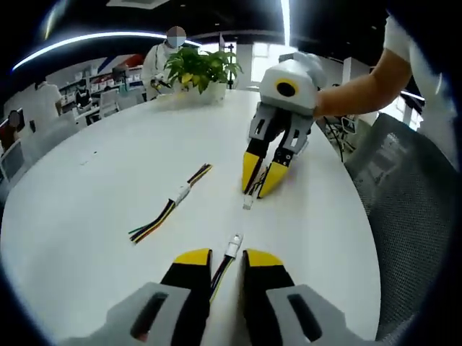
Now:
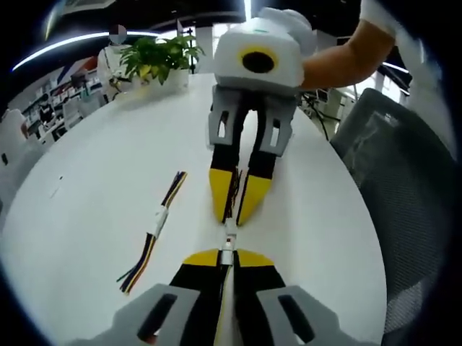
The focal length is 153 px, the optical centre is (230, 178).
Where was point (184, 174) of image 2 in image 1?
[210, 166]
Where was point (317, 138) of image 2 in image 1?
[334, 159]
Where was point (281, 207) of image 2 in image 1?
[287, 203]
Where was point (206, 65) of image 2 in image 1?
[242, 82]
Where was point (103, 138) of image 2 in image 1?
[141, 128]
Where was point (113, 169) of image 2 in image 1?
[148, 153]
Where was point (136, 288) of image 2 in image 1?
[143, 242]
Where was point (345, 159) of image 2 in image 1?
[356, 180]
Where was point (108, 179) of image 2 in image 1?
[142, 159]
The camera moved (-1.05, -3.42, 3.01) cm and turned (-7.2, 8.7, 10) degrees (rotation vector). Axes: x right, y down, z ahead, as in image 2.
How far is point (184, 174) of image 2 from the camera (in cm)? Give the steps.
Match in image 1: (210, 166)
Lens distortion: small
With the camera's turn undone = (210, 166) rotated by (7.2, -8.7, -10) degrees = (182, 152)
Parallax in y = 152 - 174 = -22 px
Pixels from centre = 152 - 178 = -26 px
Depth = (focal length * move down - pixels from centre * move ahead) / parallax = (153 * (-3.42) - (-26) * 3.01) / (-22) = (-523.26 - (-78.26)) / (-22) = -445 / (-22) = 20.2 cm
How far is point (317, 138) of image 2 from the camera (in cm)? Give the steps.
Match in image 1: (334, 159)
Lens distortion: too large to triangulate
Depth by eye: about 28.5 cm
